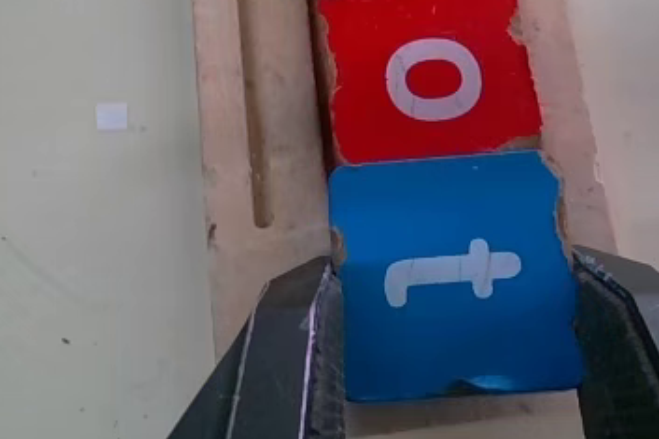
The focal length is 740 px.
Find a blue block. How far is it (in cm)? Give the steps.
Location: (452, 258)
Endpoints: (444, 159), (465, 390)
Span in the image = sqrt((465 - 444)**2 + (390 - 159)**2) = 232 px
Actual span ~ 3.1 cm
Depth = focal length * actual span / span in the image = 740 * 3.1 / 232 = 9.9 cm
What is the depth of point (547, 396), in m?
0.10
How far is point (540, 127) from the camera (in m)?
0.11
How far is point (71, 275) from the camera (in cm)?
11.4
